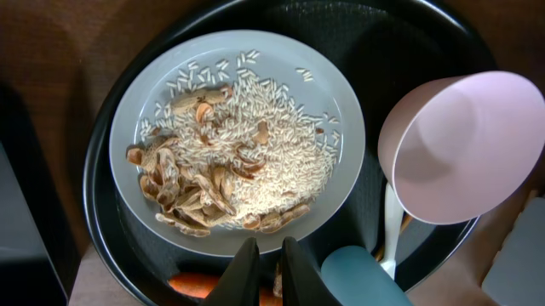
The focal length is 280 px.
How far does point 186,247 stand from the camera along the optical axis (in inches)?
9.11

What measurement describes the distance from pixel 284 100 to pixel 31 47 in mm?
165

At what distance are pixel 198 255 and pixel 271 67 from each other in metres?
0.188

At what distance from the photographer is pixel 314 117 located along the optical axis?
217mm

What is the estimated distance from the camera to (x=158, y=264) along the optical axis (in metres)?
0.264

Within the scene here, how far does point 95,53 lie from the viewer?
0.178 meters

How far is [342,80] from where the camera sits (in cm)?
18.8

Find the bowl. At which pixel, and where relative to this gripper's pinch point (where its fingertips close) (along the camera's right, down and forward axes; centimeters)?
(461, 145), offset (17.0, -4.1, 15.1)

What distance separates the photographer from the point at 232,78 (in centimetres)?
19.1

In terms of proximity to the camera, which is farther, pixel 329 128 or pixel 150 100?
pixel 329 128

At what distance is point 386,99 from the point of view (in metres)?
0.224

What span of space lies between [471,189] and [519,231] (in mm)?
167

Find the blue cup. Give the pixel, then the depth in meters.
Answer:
[366, 276], 0.250 meters

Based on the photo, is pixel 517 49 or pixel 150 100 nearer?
pixel 150 100

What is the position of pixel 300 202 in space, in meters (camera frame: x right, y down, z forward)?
(0.024, 0.044, 0.249)

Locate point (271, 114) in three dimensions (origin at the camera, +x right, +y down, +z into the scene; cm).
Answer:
(-0.1, -2.9, 20.4)

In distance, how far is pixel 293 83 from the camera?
20.2 centimetres

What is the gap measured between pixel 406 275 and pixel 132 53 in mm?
355

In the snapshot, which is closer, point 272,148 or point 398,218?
point 272,148
